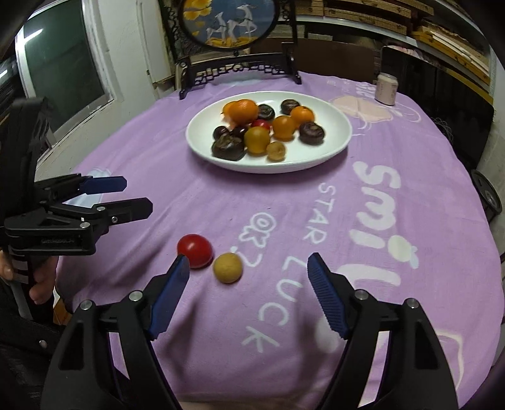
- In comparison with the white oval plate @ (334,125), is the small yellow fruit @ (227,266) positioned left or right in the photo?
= left
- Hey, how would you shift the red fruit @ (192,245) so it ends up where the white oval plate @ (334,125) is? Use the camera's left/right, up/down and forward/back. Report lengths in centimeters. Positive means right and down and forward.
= (18.7, -16.5, 12.1)
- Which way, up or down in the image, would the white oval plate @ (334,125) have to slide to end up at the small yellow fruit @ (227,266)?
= down
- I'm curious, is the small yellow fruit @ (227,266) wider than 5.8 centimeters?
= No
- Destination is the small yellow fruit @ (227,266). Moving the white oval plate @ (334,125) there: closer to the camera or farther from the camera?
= closer
